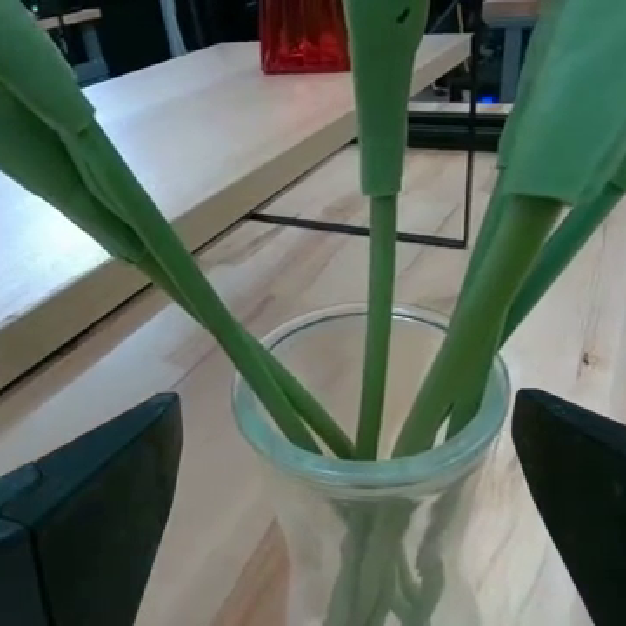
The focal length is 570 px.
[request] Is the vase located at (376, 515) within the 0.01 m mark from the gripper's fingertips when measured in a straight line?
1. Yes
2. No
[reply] 2
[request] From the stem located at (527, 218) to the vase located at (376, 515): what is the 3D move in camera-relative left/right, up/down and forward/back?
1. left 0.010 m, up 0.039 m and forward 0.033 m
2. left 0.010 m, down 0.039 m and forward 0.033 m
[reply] 2
